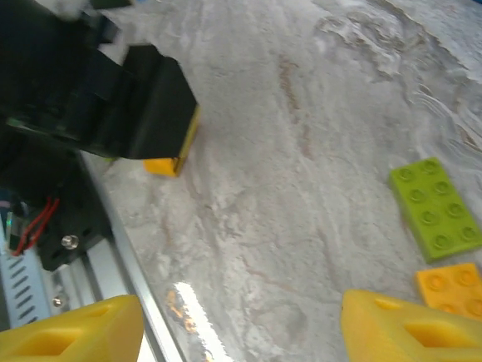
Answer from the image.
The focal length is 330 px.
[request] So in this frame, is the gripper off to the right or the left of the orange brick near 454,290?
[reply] Left
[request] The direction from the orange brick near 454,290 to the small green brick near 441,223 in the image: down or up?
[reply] Up
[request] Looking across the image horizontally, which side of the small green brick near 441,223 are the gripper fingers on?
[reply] Left
